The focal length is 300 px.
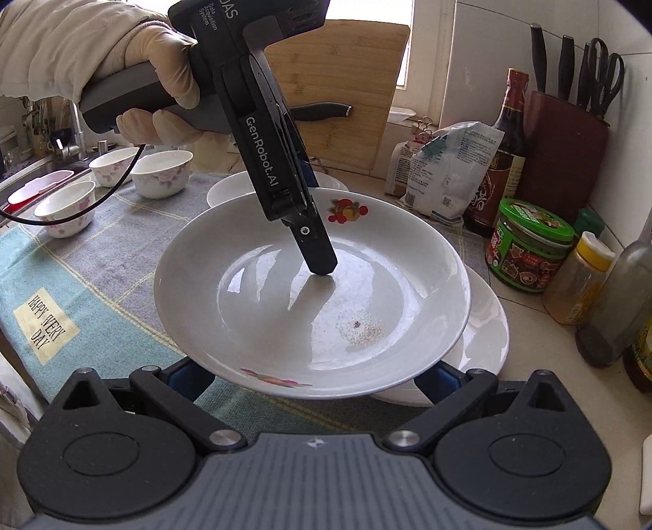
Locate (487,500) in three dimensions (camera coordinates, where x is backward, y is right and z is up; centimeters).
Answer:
(-3.4, 2.8, -3.6)

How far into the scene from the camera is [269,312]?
0.161 meters

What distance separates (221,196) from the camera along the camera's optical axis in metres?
0.381

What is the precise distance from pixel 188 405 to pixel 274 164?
10.4 centimetres

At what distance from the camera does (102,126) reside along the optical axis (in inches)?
6.23

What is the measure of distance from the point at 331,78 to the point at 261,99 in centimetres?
36.7

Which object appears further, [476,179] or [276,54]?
[276,54]

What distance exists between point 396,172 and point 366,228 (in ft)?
0.917

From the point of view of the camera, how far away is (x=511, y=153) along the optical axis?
306mm

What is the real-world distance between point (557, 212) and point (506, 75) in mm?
232

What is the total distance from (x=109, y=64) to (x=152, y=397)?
0.705ft

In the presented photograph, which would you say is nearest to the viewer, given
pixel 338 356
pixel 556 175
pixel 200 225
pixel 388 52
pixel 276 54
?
pixel 338 356

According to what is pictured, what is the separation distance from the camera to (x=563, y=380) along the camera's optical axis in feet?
0.653

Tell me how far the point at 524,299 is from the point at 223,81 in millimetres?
349

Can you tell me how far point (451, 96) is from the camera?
15.38 inches

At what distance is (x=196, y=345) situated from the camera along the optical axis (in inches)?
4.45

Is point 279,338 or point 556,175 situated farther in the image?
point 556,175

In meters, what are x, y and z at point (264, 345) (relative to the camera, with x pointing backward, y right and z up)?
(-0.145, -0.025, -0.032)

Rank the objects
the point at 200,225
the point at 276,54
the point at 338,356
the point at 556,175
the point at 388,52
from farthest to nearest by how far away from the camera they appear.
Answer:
the point at 276,54 > the point at 388,52 > the point at 556,175 > the point at 200,225 > the point at 338,356

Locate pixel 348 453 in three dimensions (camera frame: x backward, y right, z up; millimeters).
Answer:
(-52, 6, -34)

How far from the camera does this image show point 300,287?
0.176 meters

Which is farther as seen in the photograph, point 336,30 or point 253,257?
point 336,30

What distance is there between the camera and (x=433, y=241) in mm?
180
